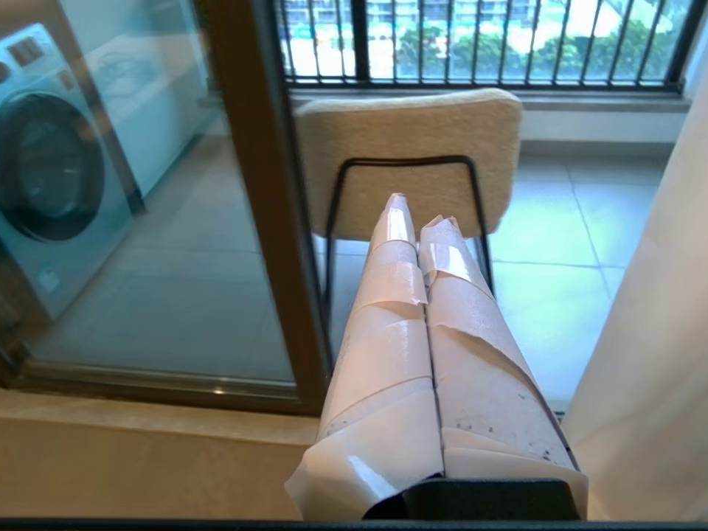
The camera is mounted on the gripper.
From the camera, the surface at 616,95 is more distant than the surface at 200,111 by 141 cm.
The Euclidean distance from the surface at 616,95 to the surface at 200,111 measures 214 cm.
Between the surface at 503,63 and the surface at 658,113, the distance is 77 cm.
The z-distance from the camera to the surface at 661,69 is 215 cm.
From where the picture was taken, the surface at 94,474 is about 133 cm away.
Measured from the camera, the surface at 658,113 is 218 cm away.
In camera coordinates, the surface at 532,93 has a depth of 232 cm.
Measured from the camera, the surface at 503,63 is 233 cm away.
